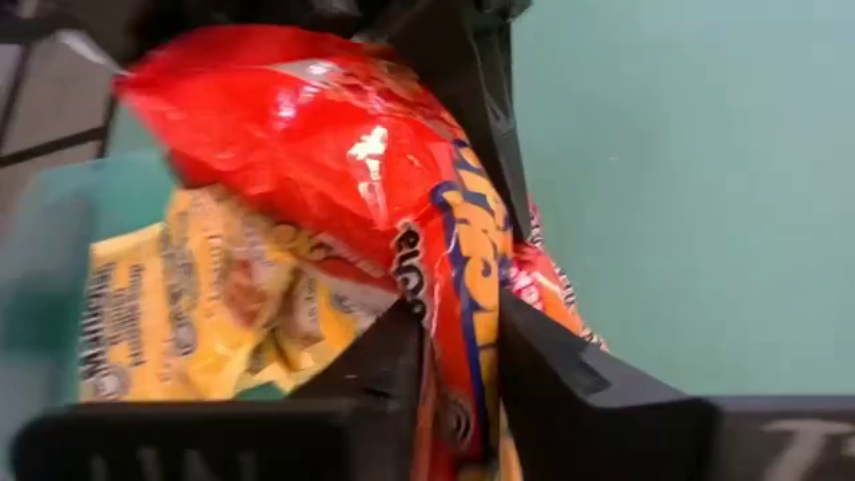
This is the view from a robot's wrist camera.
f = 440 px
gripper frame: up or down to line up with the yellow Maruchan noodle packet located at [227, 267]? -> down
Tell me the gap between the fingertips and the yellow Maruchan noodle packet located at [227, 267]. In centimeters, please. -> 16.0
